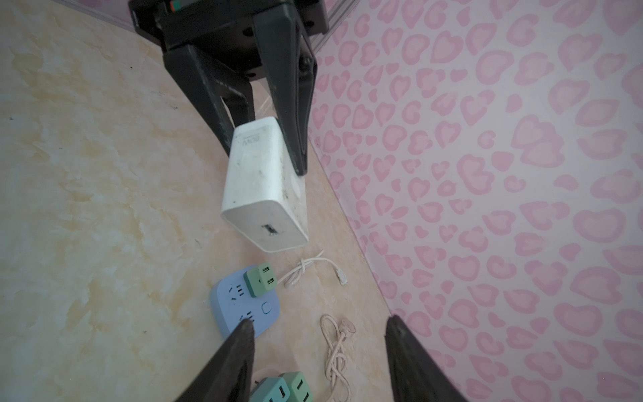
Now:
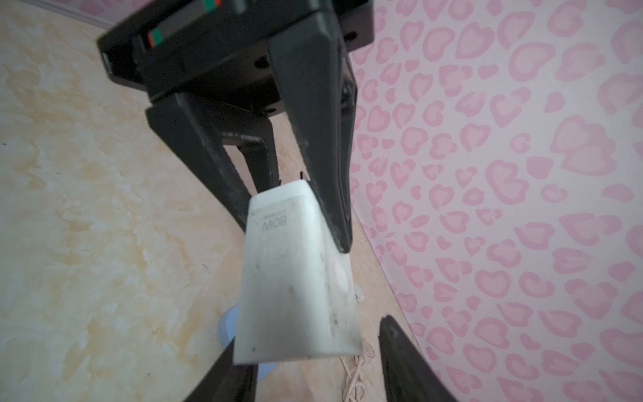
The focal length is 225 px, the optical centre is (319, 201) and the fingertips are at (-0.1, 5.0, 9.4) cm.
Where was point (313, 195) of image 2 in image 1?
[279, 126]
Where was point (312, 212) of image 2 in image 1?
[277, 134]
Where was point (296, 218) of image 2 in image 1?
[266, 137]
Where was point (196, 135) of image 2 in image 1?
[199, 76]
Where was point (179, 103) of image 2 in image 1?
[189, 51]
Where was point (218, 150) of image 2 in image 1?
[213, 90]
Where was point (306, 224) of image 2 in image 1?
[272, 140]
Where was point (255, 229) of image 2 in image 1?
[237, 145]
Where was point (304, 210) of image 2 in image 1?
[272, 132]
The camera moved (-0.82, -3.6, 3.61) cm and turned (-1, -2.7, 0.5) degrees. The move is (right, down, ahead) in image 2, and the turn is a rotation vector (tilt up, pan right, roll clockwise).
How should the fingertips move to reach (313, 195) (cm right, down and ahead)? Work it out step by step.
Same point in image 1: (279, 126)
Lens distortion: small, but non-square pixels can throw off triangulation
Depth ≈ 8.6 cm
Right of the camera = (x - centre x) × depth / focal length = (313 - 319) × 8.6 / 225 = -0.2 cm
Down from the camera = (y - centre y) × depth / focal length = (195 - 201) × 8.6 / 225 = -0.2 cm
From the fingertips = (right, down, depth) - fingertips = (-0.2, -0.2, 8.6) - (-0.1, 5.0, 9.4) = (-0.1, -5.2, -0.8) cm
Would the fingertips close on that exact spot? no
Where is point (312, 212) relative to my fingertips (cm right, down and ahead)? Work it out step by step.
Same point in image 1: (277, 134)
Lens distortion: small, but non-square pixels can throw off triangulation
Depth ≈ 8.1 cm
Right of the camera = (x - centre x) × depth / focal length = (312 - 319) × 8.1 / 225 = -0.3 cm
Down from the camera = (y - centre y) × depth / focal length = (212 - 201) × 8.1 / 225 = 0.4 cm
From the fingertips = (right, down, depth) - fingertips = (-0.3, 0.4, 8.1) - (-0.1, 5.0, 9.4) = (-0.2, -4.6, -1.3) cm
Would the fingertips close on that exact spot? no
